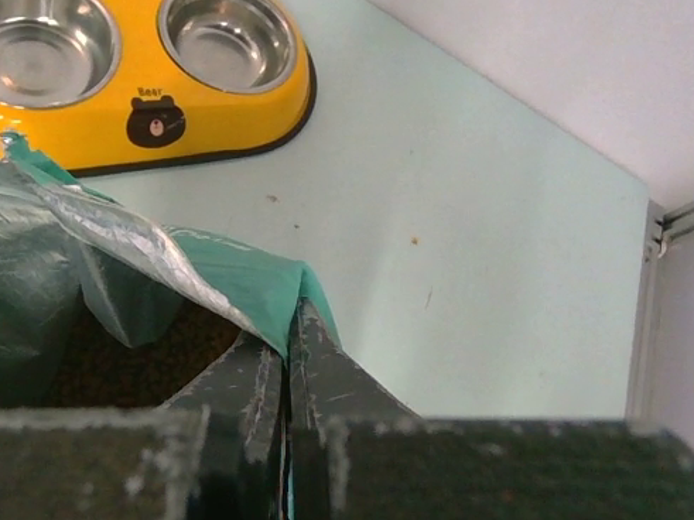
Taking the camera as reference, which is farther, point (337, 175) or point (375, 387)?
point (337, 175)

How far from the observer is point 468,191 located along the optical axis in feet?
2.220

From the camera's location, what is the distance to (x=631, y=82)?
2.317 feet

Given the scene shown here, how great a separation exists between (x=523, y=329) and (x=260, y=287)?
0.561m

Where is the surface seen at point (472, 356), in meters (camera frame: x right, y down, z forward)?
(0.119, 0.092, 0.601)

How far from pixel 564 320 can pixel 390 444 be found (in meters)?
0.677

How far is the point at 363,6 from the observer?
710mm

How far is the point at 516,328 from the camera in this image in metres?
0.638

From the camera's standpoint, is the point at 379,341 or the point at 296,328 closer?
the point at 296,328

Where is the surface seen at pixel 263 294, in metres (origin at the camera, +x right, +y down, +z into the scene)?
(-0.016, 0.007, 0.116)

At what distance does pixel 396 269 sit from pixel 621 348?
279mm

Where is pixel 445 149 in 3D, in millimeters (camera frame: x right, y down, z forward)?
(108, -124, 685)

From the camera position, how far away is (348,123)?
25.09 inches

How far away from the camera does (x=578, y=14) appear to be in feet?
2.161

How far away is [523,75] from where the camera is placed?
0.742 meters

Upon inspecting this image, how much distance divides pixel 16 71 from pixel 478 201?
47.4 cm

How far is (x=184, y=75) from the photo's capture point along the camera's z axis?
51.6 cm

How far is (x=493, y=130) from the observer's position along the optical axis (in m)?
0.729

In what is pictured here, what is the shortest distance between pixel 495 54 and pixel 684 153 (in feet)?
0.844

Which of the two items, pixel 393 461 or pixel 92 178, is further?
pixel 92 178

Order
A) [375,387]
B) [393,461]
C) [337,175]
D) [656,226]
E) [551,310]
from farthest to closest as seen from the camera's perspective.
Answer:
[656,226], [551,310], [337,175], [375,387], [393,461]

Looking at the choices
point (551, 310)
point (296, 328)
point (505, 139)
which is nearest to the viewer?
point (296, 328)

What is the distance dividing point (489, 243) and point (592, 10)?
26.6cm
